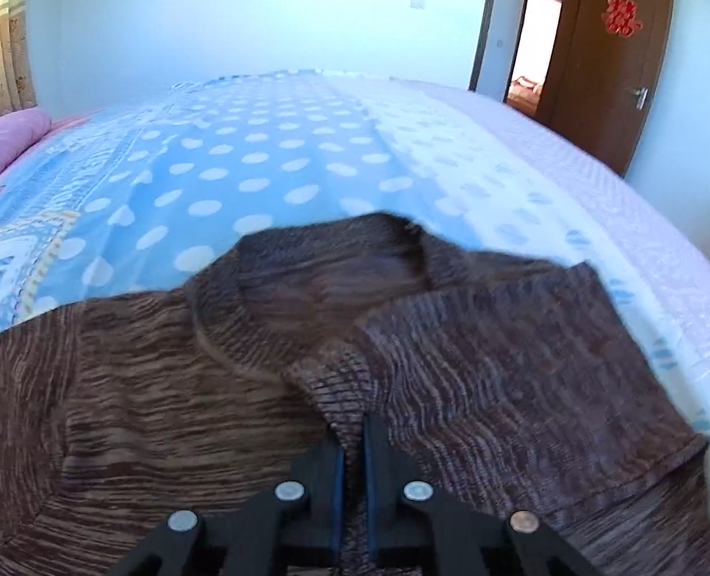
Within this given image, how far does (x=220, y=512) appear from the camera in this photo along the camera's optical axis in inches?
4.04

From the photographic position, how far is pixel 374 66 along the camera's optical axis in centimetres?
159.4

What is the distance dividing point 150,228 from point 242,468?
0.21 m

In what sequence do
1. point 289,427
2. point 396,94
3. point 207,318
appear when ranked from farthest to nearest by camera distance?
point 396,94 > point 207,318 > point 289,427

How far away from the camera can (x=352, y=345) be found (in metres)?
0.15

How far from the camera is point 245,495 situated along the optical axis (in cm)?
10.9

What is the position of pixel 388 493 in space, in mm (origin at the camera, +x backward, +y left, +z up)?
(-73, -8, -49)

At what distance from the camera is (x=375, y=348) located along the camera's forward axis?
15.5 cm

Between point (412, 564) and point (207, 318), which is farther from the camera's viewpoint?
point (207, 318)

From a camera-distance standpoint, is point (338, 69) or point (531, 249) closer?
point (531, 249)

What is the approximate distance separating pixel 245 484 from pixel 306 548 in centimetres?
6.9

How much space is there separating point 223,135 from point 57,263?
275mm

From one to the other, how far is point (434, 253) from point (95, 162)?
0.45m

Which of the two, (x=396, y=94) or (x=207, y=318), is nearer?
(x=207, y=318)

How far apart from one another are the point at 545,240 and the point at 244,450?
0.29m

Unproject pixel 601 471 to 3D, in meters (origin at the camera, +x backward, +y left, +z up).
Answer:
(-0.121, -0.123, -0.085)

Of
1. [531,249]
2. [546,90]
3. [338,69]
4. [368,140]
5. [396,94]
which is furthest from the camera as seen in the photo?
[546,90]

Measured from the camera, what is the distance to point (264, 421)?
5.25 inches

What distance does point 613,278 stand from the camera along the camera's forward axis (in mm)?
256

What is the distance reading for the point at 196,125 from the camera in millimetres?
443

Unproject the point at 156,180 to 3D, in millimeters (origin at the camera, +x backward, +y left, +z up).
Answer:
(-300, 198, 116)

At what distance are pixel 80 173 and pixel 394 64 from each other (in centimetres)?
176.3

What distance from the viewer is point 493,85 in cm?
291.5
